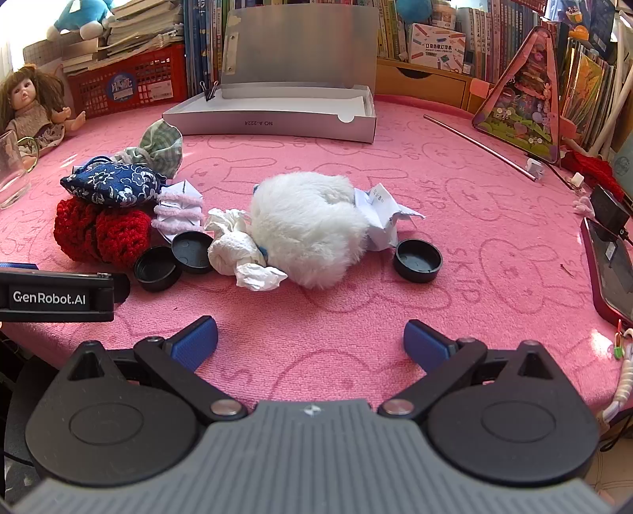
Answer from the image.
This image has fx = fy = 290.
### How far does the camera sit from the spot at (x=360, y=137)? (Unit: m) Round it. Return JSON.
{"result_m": 0.35}

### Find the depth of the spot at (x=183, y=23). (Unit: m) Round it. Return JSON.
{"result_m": 0.45}

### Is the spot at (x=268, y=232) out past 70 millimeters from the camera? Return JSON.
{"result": true}

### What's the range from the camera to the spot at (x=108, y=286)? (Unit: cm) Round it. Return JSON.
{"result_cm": 11}

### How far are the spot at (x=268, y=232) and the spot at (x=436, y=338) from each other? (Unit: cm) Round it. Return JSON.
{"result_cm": 11}

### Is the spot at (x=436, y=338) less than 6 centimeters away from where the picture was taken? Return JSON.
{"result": false}

